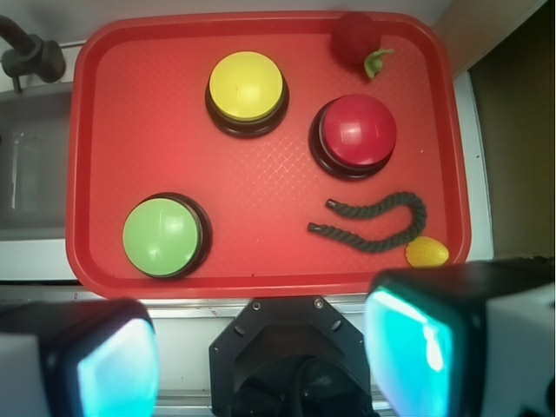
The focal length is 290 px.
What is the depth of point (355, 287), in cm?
27.1
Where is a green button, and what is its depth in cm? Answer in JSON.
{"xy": [162, 235], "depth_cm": 23.9}
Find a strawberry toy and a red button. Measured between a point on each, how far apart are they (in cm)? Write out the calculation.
Strawberry toy: at (356, 39), depth ≈ 27.2 cm
Red button: at (356, 132), depth ≈ 25.9 cm
Offset in the image plane ≈ 9.7 cm
Depth offset = 27.2 - 25.9 = 1.3 cm
Distance = √(offset in the image plane² + depth offset²) = √(9.7² + 1.3²) = 9.8 cm
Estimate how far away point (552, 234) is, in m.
0.225
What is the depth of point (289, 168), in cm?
29.2
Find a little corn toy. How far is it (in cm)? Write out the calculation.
Pixel: (426, 252)
Opposite edges: (406, 251), (448, 251)
Size in the image = 448 - 406 = 42 px
True size ≈ 3.8 cm
Distance = focal length × true size / size in the image = 290 × 3.8 / 42 = 26.2 cm
